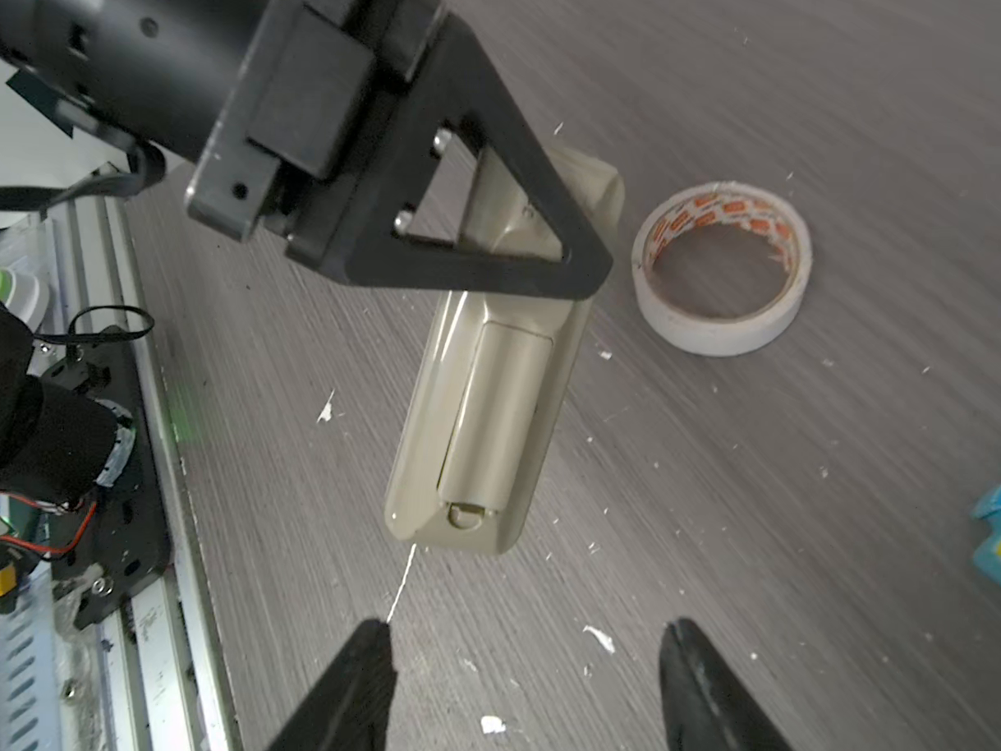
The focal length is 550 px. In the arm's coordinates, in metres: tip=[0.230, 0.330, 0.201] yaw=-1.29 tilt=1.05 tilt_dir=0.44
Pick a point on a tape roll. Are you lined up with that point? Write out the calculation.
Tape roll: pixel (714, 335)
Going straight down, the gripper lands at: (629, 681)
Offset right in the picture: about 0.060 m
Offset up in the picture: about 0.140 m
Picture right, in the arm's axes = (cos(yaw), sin(yaw)) = (cos(-1.29), sin(-1.29)) = (0.277, -0.961)
Picture up, in the arm's axes = (-sin(yaw), cos(yaw)) = (0.961, 0.277)
Move = offset right * picture right + offset up * picture up = 0.060 * (0.277, -0.961) + 0.140 * (0.961, 0.277) = (0.151, -0.019) m
New position = tip + move = (0.230, 0.330) + (0.151, -0.019) = (0.381, 0.311) m
Distance to move = sqrt(0.151^2 + (-0.019)^2) = 0.152 m
Lined up (within 0.02 m)? 0.152 >= 0.02, so no
